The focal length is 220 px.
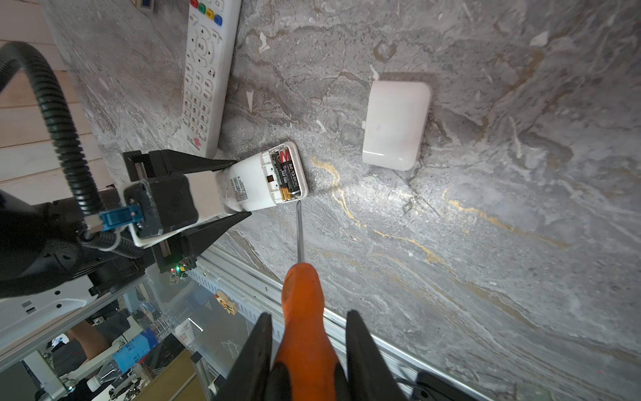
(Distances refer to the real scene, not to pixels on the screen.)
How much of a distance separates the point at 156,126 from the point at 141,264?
247 millimetres

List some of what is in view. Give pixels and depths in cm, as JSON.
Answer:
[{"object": "black corrugated hose", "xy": [58, 114], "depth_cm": 11.1}]

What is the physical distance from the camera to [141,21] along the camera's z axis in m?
0.28

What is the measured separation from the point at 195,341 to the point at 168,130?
2.171 feet

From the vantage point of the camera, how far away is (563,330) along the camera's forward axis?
0.482ft

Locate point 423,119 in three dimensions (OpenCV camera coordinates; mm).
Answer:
(73, -45, 140)

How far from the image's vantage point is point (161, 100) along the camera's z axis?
0.31 meters

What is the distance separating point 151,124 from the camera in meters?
0.36

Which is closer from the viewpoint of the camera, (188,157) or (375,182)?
(375,182)

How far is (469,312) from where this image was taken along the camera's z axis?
0.18m

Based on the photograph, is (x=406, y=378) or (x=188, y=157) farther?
(x=406, y=378)

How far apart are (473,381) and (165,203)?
0.976 feet

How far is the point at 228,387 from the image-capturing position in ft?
0.20

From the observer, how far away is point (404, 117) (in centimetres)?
14.3

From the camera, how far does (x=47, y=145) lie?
0.53 metres

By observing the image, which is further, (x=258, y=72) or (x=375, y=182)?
(x=258, y=72)

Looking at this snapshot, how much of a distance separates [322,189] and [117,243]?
0.16 meters

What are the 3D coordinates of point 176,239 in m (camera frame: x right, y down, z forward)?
(-0.121, 0.037, 0.210)
